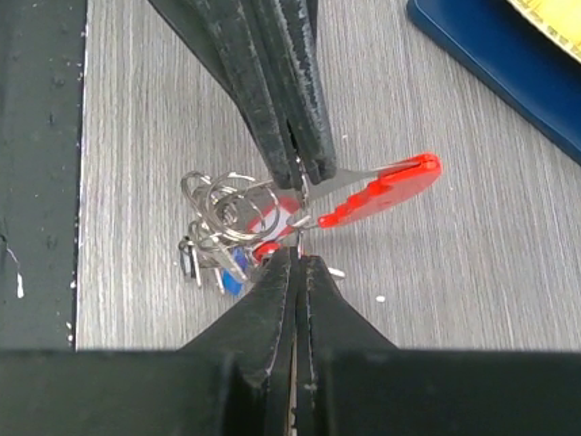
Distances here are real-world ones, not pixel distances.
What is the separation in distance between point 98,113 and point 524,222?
304 mm

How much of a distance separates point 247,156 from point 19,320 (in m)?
0.17

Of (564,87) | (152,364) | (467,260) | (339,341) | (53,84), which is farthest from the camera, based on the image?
(564,87)

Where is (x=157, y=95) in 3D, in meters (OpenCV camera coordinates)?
(-0.088, -0.081, 0.352)

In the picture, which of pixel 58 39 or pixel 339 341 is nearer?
pixel 339 341

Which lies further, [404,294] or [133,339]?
[404,294]

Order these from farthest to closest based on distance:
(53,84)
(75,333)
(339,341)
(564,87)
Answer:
(564,87) > (53,84) > (75,333) > (339,341)

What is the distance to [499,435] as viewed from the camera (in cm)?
3.1

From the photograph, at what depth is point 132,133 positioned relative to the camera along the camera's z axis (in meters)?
0.34

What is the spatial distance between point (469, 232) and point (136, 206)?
0.23m

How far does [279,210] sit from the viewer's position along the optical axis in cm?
16.1

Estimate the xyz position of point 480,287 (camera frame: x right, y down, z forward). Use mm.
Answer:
(131, 48, 362)

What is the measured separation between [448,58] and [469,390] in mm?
401

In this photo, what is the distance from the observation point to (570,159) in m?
0.40

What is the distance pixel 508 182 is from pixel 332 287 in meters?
0.31

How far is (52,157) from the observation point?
1.092ft

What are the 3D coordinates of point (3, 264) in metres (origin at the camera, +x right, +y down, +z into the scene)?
(-0.169, 0.027, 0.316)

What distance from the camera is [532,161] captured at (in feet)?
1.28

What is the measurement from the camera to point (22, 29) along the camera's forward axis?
13.58 inches

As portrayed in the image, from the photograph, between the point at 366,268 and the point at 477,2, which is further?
the point at 477,2

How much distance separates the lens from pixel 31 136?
13.11 inches

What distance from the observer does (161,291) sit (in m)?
0.33
